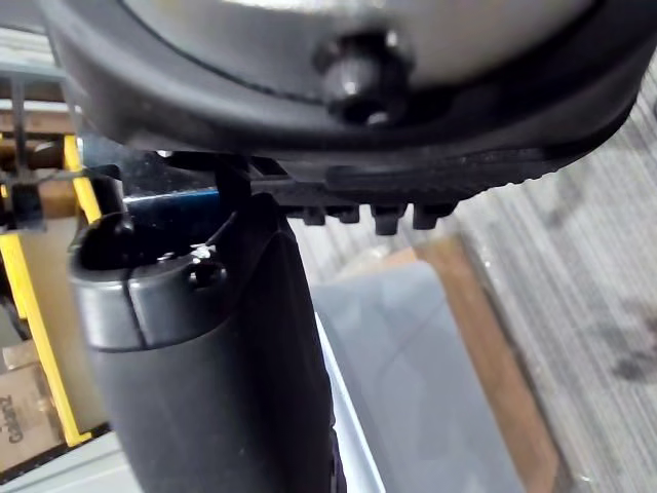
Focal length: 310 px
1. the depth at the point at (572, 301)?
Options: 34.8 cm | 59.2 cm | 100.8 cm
59.2 cm
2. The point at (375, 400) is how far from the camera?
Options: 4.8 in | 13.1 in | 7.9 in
13.1 in
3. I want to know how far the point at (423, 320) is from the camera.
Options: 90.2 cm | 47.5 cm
47.5 cm
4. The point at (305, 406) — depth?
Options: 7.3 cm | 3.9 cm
7.3 cm
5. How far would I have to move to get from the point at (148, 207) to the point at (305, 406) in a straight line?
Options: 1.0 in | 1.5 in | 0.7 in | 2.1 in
2.1 in
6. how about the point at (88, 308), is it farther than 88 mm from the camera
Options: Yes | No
No
